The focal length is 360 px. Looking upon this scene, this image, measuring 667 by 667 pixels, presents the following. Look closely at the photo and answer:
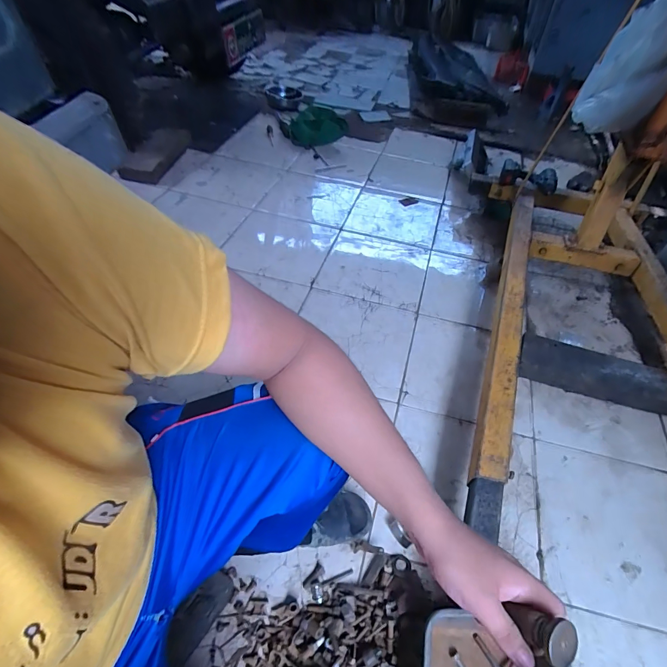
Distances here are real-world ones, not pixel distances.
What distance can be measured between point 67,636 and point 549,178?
6.007ft

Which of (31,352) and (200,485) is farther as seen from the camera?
(200,485)

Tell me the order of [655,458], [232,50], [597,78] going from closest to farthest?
1. [655,458]
2. [597,78]
3. [232,50]

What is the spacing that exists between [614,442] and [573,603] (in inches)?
18.59

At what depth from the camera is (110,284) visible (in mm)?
216

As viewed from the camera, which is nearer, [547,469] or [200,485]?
[200,485]

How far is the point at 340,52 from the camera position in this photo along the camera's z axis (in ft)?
7.55

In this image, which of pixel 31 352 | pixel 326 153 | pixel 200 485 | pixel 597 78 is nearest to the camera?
pixel 31 352

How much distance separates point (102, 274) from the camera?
0.21m

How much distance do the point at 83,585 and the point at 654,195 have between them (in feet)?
8.51

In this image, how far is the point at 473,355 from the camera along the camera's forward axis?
45.46 inches

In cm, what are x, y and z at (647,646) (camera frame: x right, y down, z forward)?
(64.7, 64.8, 62.0)

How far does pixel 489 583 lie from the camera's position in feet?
0.93

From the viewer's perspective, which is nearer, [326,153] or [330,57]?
[326,153]

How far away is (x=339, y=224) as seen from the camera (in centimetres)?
154.1

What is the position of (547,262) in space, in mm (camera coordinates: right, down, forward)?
(867, -274, 1412)

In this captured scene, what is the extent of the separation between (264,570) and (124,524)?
588 mm

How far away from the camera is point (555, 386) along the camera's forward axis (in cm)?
105.9

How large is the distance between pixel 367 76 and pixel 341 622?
257.4 centimetres

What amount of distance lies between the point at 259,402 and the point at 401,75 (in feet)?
8.76

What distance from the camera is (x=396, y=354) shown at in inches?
45.46

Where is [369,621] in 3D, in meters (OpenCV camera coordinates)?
(0.075, 0.581, 0.666)

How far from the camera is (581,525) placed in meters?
0.79
